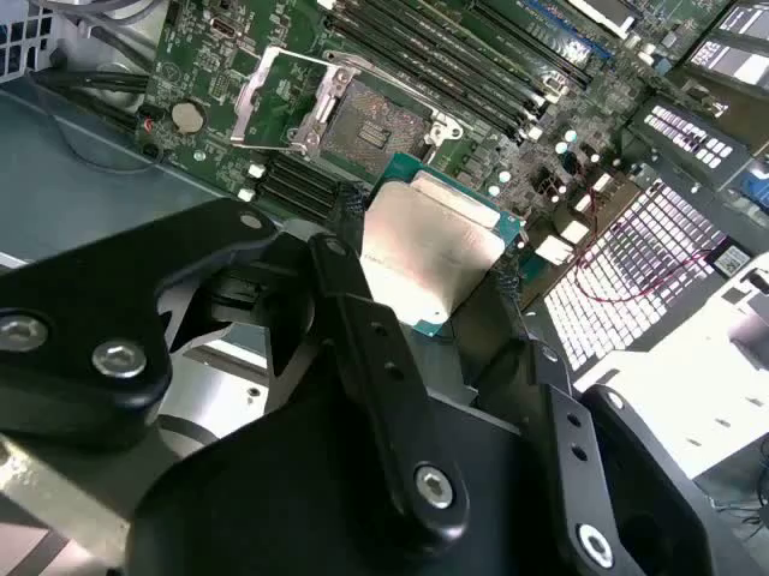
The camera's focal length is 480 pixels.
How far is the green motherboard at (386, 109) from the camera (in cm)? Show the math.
Real size ≈ 31.9 cm
Edges: (143, 109), (633, 109)
Apparent size = 633 - 143 = 490 px
Distance from the camera = focal length · real size / apparent size = 480 · 31.9 / 490 = 31.2 cm
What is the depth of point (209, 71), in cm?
30.1
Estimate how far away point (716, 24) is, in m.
0.26
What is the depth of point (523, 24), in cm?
28.0
